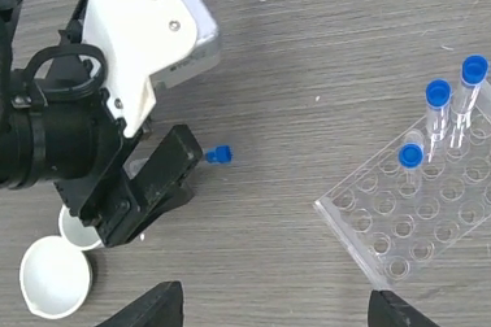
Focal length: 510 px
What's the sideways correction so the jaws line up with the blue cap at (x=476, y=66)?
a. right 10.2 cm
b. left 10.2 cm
a
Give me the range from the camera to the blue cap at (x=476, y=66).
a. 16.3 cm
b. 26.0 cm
b
